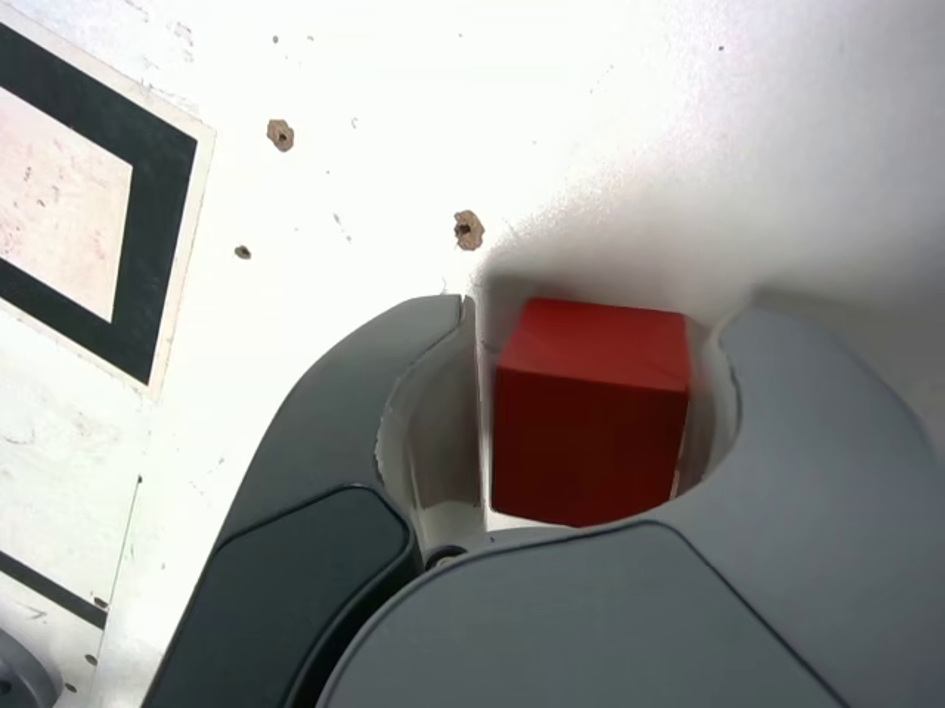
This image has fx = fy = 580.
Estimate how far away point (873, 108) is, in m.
0.114
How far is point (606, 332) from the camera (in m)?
0.133
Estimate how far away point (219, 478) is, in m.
0.223
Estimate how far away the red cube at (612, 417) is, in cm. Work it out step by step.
Physical size ≈ 3.7 cm
Endpoints: (496, 406), (684, 425)
Apparent size = √((684 - 496)² + (425 - 406)²) = 189 px
Distance from the camera = focal length · physical size / apparent size = 580 · 3.7 / 189 = 11.4 cm
